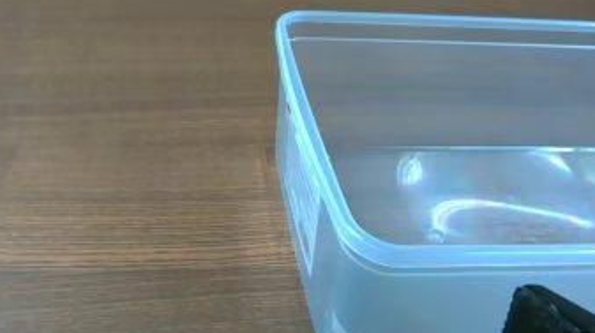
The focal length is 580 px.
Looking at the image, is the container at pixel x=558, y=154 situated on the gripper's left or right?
Right, that's it.
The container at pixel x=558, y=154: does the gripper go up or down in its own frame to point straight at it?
It's down.
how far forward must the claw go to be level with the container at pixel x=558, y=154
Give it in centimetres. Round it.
28 centimetres forward.
